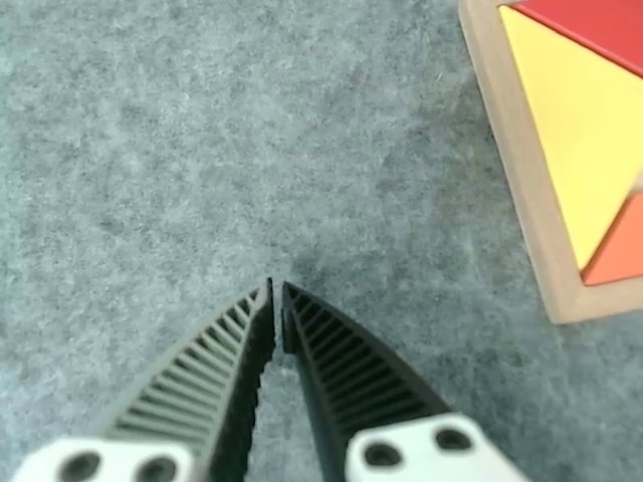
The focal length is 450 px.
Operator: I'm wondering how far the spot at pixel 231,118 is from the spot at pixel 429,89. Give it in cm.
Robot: About 7.3 centimetres apart.
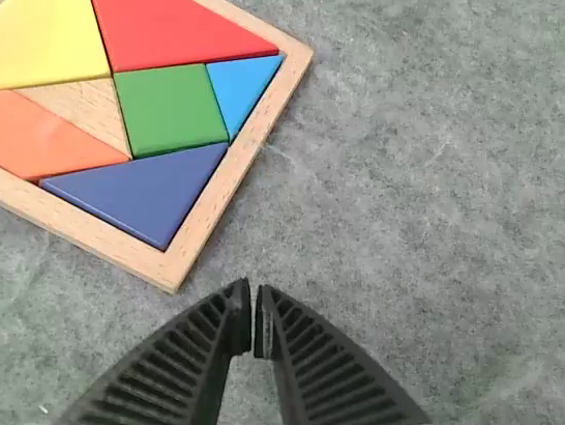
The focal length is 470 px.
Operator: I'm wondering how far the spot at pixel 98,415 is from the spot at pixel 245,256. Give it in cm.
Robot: About 9.5 centimetres apart.
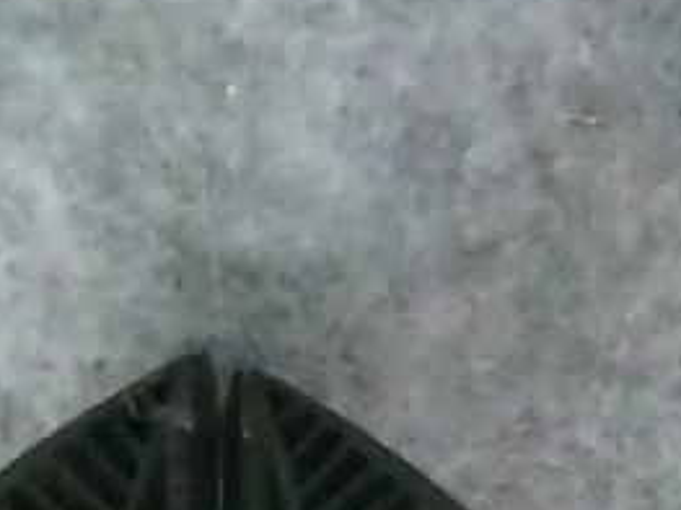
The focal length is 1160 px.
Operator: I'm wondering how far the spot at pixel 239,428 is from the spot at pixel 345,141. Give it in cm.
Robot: About 3.1 centimetres apart.
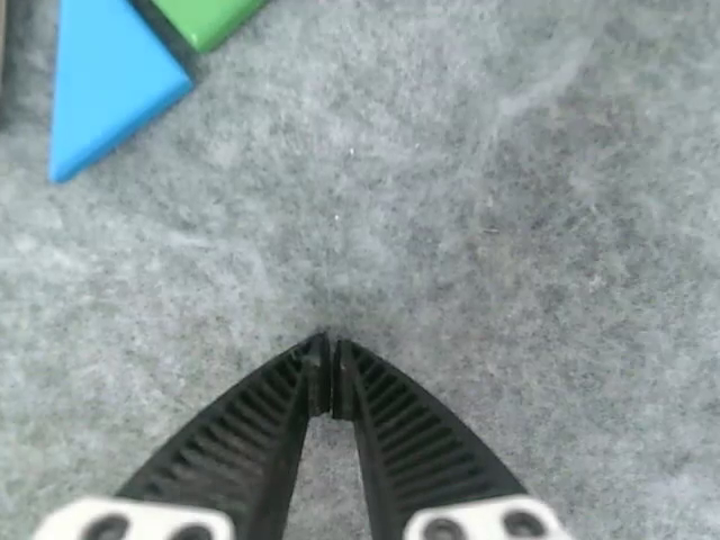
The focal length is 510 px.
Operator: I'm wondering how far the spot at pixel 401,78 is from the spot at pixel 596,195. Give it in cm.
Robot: About 5.4 centimetres apart.
